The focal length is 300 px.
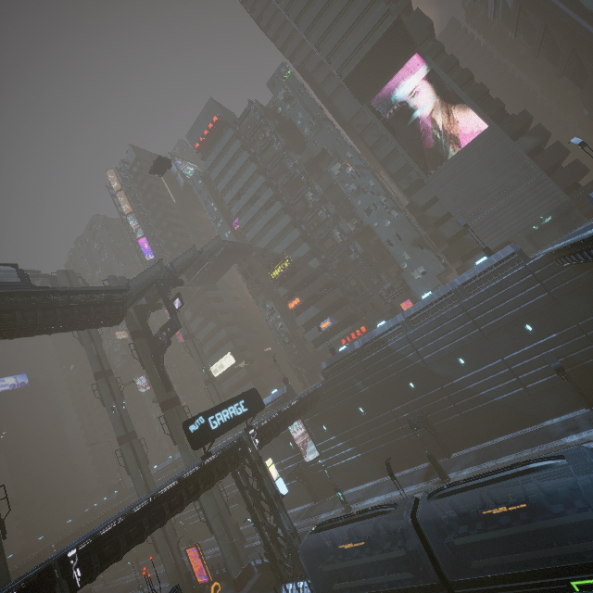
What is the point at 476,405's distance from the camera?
91.6ft

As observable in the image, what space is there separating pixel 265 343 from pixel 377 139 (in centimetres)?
4551

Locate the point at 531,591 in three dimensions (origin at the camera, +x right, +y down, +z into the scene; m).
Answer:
(9.51, 11.95, 12.01)

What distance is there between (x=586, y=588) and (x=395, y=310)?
1252 inches

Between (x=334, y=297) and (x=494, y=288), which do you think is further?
(x=334, y=297)

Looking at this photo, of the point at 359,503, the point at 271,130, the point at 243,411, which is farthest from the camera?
the point at 271,130

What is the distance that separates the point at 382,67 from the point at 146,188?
57.5 m

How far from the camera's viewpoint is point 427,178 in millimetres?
39188

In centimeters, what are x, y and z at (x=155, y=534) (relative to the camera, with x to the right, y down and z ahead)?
(-1625, 2733, 3409)

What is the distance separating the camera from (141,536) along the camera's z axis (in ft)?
55.9

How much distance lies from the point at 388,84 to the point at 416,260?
38301 millimetres

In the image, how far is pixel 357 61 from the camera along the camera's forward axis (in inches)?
1585

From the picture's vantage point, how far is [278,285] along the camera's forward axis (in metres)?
50.9

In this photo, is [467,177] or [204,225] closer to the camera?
[467,177]

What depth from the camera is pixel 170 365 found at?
78.1 m

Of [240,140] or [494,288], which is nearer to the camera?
[494,288]

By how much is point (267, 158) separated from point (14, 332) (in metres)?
44.9

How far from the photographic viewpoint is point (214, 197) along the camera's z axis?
6069 centimetres

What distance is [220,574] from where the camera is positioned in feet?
104

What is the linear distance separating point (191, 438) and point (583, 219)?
1707 inches

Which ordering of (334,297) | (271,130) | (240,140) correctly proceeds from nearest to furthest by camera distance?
1. (334,297)
2. (271,130)
3. (240,140)

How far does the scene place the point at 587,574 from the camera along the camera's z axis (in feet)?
36.4

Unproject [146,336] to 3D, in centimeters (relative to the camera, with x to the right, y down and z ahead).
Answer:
(-1777, 479, 3522)
